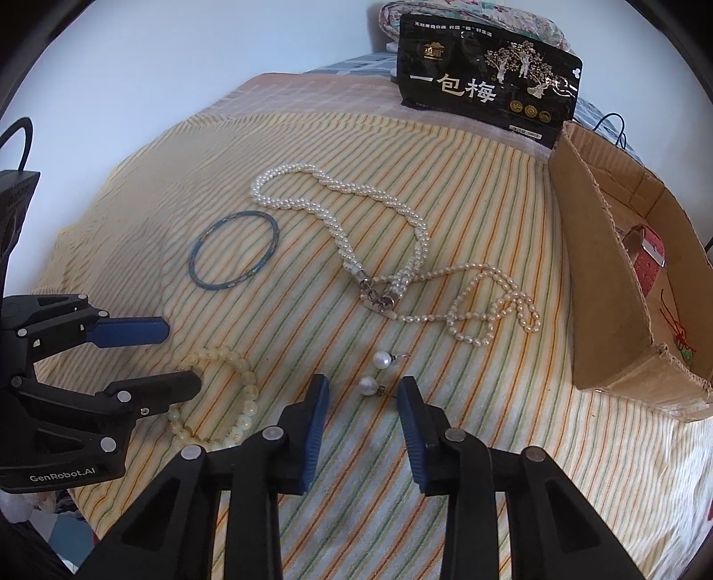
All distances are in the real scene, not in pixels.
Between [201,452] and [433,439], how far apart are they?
0.070m

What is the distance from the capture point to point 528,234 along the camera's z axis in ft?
0.536

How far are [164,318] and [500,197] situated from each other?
0.869 ft

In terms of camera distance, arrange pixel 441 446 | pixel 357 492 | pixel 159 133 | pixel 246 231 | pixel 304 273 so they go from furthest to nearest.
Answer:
pixel 159 133, pixel 246 231, pixel 304 273, pixel 357 492, pixel 441 446

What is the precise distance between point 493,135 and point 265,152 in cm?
26.0

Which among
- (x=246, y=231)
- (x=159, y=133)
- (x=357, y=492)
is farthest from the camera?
(x=159, y=133)

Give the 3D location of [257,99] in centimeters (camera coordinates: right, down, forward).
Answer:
(-18.0, -37.6, 35.5)

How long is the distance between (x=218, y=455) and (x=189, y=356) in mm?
91

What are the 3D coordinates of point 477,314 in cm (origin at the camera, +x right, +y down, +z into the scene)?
(6.3, 0.2, 13.8)

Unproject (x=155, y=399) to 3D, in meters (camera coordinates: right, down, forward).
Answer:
(-0.097, 0.042, 0.098)

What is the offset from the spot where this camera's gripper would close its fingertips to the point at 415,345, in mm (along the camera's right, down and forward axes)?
(27, -19, 3)

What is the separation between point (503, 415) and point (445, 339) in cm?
4.9

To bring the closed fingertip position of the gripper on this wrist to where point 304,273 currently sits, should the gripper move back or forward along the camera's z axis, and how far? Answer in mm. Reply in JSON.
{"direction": "forward", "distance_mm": 27}

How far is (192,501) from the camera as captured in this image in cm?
4.6

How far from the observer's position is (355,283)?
0.151 m

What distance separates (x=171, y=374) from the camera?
114 mm

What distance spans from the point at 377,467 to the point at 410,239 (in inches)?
5.09

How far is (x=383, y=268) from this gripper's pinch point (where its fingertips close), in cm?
6.7

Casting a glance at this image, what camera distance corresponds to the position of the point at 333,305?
14.5cm

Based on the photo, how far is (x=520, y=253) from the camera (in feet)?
0.511

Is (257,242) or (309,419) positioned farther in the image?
(257,242)

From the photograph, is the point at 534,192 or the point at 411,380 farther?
the point at 534,192

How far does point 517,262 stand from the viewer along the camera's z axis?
0.500 ft

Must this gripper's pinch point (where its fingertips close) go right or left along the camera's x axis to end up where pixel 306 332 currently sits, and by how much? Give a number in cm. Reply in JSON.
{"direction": "left", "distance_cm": 2.8}

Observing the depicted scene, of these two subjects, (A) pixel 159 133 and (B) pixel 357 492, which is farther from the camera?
(A) pixel 159 133

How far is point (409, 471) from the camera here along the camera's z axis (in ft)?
0.342

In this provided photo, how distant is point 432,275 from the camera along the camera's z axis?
0.493 ft
